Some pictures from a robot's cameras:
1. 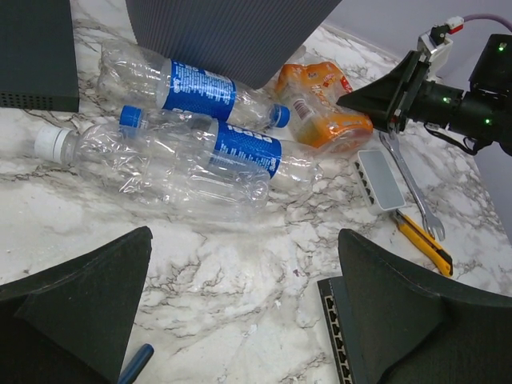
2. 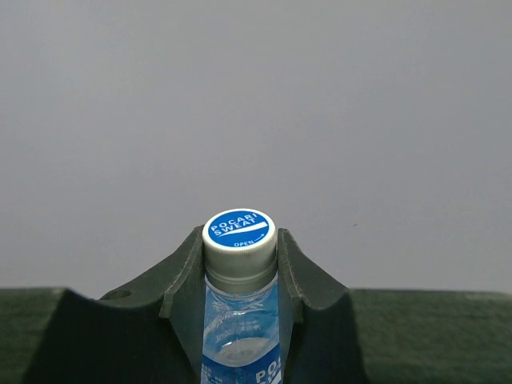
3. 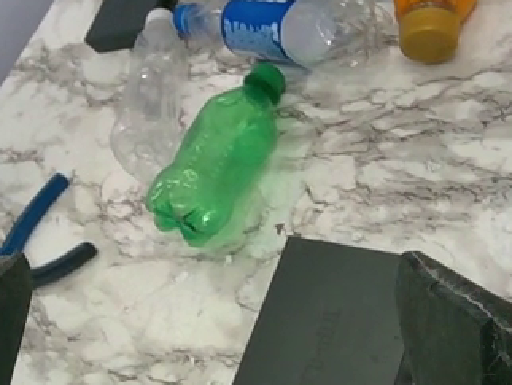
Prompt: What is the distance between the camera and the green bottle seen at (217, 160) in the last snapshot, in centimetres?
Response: The picture puts the green bottle seen at (217, 160) in the last snapshot at a depth of 44.3cm.

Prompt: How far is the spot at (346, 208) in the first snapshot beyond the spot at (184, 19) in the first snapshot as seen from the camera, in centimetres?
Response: The depth gap between the spot at (184, 19) in the first snapshot and the farther spot at (346, 208) in the first snapshot is 14.4cm.

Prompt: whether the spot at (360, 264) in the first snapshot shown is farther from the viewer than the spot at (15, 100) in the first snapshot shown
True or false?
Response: False.

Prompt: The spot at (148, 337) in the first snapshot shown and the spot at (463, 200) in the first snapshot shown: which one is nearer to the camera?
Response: Out of the spot at (148, 337) in the first snapshot shown and the spot at (463, 200) in the first snapshot shown, closest to the camera is the spot at (148, 337) in the first snapshot shown.

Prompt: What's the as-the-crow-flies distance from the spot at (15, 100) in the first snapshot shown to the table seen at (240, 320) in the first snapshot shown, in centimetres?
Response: The real-world distance between the spot at (15, 100) in the first snapshot shown and the table seen at (240, 320) in the first snapshot shown is approximately 29.9cm.

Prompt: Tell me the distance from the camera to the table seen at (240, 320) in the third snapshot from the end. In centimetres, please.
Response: Along the camera's viewing axis, the table seen at (240, 320) in the third snapshot from the end is 32.1cm out.

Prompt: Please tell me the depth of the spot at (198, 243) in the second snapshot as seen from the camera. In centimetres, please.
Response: Seen from the camera, the spot at (198, 243) in the second snapshot lies at a depth of 12.1cm.

